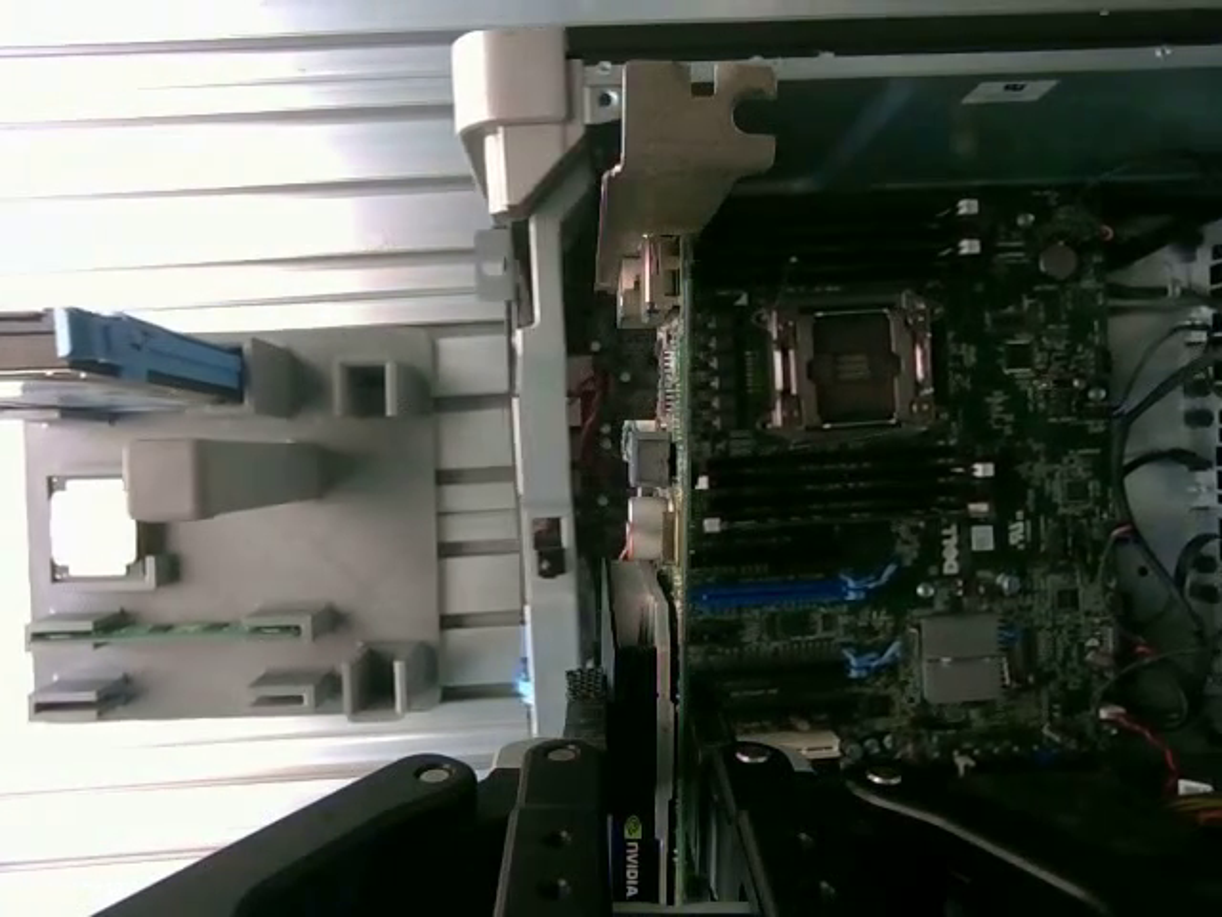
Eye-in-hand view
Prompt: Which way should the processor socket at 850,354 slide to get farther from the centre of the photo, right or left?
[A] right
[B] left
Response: [A] right

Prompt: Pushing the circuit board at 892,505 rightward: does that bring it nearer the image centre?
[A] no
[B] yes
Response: [A] no

